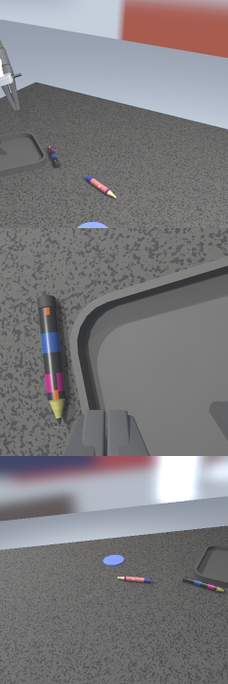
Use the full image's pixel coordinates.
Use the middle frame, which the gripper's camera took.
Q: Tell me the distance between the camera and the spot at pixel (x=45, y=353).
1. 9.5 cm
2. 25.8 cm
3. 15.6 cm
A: 2
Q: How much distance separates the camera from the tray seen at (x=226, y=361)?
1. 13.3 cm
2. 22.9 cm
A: 2
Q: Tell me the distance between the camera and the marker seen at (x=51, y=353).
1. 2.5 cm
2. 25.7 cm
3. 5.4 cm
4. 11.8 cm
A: 2
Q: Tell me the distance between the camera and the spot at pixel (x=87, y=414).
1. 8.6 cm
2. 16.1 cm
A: 1
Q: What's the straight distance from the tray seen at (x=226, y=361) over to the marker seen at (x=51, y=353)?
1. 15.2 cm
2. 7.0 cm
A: 1
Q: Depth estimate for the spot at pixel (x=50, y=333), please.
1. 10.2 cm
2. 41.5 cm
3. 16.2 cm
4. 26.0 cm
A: 4
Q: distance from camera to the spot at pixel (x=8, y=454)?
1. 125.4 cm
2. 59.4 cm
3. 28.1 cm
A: 3
